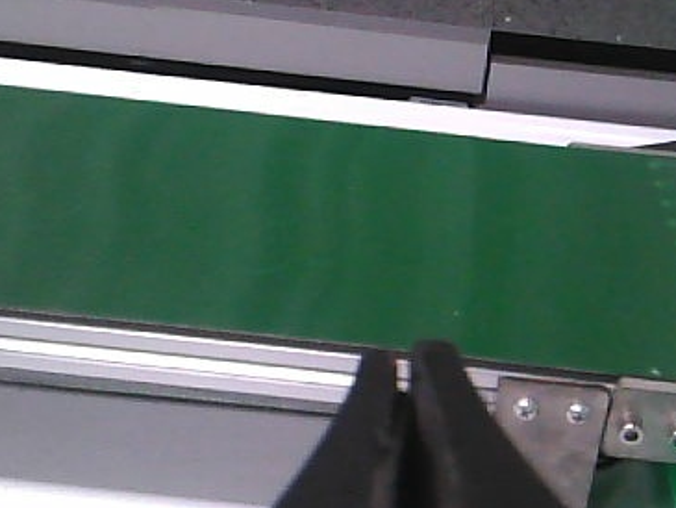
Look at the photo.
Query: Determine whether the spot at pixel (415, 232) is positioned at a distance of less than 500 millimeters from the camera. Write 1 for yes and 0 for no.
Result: 1
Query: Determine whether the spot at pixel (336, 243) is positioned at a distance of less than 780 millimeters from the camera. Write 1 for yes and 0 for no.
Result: 1
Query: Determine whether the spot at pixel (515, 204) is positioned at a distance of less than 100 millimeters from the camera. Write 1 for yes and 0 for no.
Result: 0
